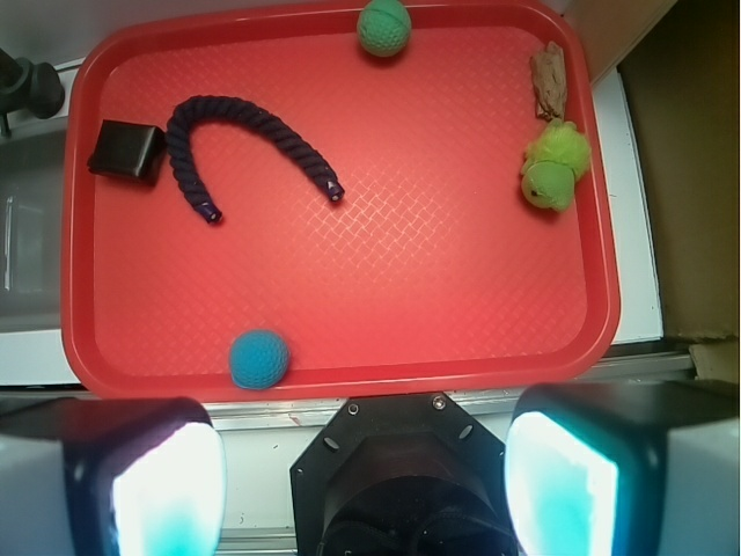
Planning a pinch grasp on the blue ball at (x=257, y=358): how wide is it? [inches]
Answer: ~1.6 inches
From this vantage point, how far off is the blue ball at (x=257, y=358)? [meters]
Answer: ~0.253 meters
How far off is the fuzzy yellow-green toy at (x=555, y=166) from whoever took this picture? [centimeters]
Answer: ~26.4 centimeters
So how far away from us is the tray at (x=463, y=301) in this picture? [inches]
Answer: ~11.0 inches
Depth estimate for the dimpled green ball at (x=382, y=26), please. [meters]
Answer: ~0.271 meters
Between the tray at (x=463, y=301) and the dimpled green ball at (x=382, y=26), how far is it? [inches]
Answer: ~8.3 inches
